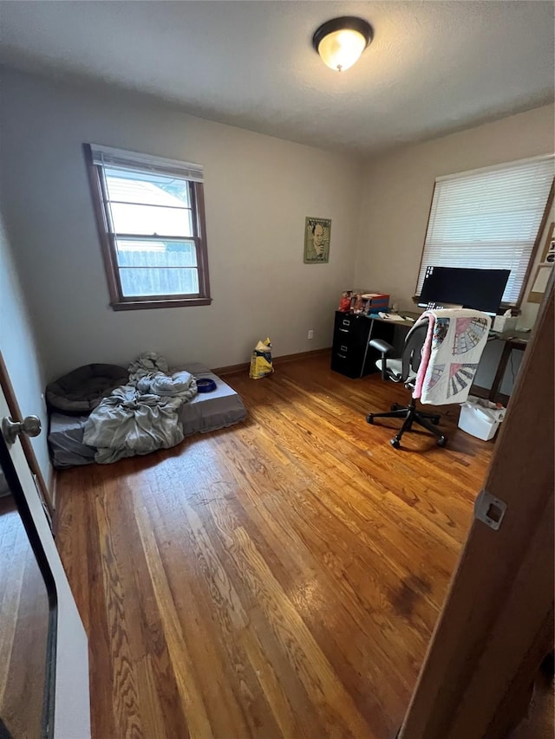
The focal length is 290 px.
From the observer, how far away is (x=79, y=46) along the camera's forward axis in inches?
69.9

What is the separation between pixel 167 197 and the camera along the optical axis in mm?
2809

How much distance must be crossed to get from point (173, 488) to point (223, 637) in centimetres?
88

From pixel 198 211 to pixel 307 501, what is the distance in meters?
2.83

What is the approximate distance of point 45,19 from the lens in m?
1.58

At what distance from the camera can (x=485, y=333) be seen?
1921mm

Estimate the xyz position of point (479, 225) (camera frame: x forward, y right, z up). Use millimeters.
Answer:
(2930, 2032, 1451)

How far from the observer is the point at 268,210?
130 inches

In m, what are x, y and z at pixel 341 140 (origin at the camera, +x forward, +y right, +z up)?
(3.18, 0.70, 2.50)

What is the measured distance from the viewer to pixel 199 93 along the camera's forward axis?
2.29 meters

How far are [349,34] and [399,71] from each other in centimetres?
58

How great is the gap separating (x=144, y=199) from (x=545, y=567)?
337cm

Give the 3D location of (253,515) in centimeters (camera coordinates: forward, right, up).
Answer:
(163, -13, -82)

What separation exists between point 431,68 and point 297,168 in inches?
65.0

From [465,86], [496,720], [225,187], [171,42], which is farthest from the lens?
[225,187]

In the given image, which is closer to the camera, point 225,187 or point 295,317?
point 225,187

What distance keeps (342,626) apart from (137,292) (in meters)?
2.98

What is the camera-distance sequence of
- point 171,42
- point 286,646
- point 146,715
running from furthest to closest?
point 171,42 > point 286,646 > point 146,715

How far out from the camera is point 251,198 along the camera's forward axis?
10.4 ft

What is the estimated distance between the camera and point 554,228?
8.09 ft

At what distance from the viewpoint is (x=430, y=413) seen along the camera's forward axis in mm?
2561

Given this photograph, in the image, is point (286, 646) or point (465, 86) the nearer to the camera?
point (286, 646)
